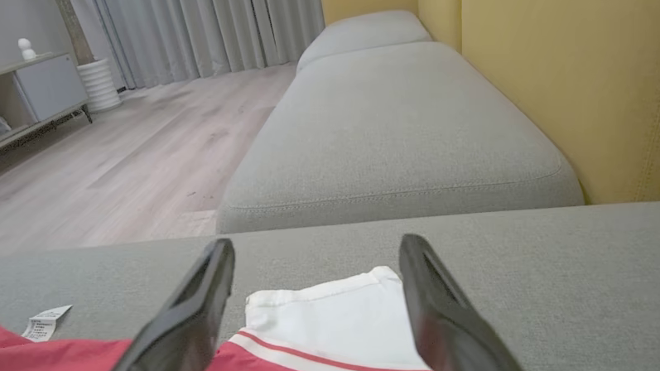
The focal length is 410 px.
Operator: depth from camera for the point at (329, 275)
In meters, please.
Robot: about 0.369 m
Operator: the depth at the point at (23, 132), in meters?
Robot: about 2.296 m
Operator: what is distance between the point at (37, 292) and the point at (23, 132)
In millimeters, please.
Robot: about 2412 mm
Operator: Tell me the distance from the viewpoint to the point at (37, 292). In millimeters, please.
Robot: about 426 mm
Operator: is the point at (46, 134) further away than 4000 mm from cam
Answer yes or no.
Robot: no
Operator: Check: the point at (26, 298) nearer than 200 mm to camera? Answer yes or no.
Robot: no
